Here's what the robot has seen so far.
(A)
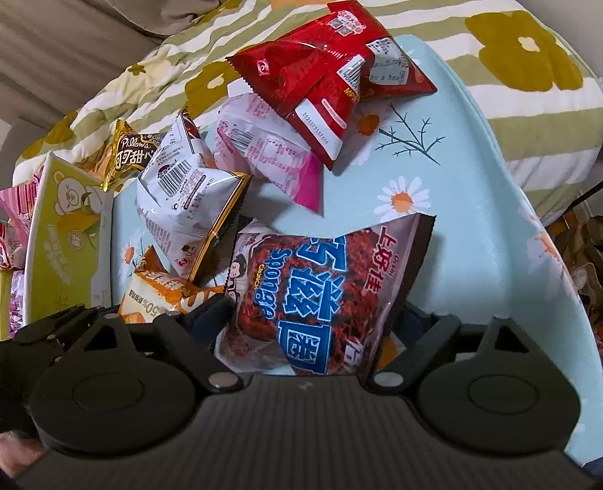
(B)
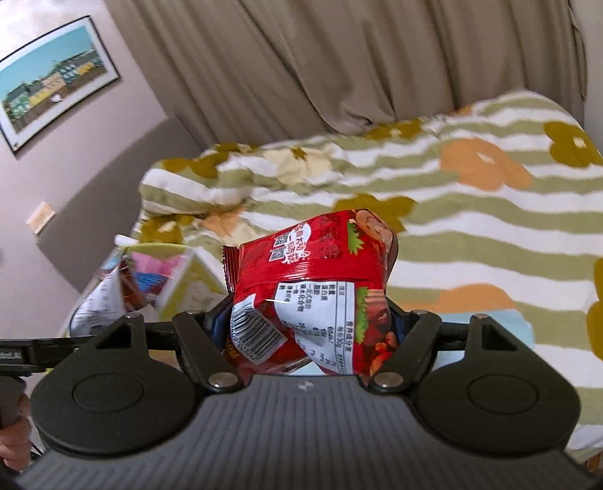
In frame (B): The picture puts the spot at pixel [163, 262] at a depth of 39.0 cm.
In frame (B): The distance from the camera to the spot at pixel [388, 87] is 104.7 cm.
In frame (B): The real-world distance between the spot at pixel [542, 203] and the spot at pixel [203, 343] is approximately 75.9 cm.
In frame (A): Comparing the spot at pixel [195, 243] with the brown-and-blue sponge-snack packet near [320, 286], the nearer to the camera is the brown-and-blue sponge-snack packet near [320, 286].
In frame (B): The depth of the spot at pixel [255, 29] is 102.1 cm.
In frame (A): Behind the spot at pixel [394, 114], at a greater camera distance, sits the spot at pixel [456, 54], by 17.0 cm.
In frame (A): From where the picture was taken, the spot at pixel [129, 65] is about 102.2 cm away.
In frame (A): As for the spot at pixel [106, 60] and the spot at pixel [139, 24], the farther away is the spot at pixel [106, 60].
